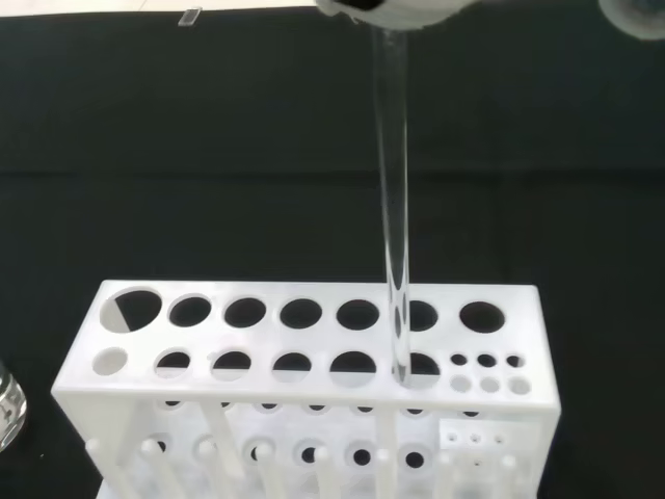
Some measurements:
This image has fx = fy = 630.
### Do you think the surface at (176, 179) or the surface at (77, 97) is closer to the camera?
the surface at (176, 179)

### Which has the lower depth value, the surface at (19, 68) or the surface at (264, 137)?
the surface at (264, 137)

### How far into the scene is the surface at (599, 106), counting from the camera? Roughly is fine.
600 millimeters

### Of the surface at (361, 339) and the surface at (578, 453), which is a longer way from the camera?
the surface at (578, 453)

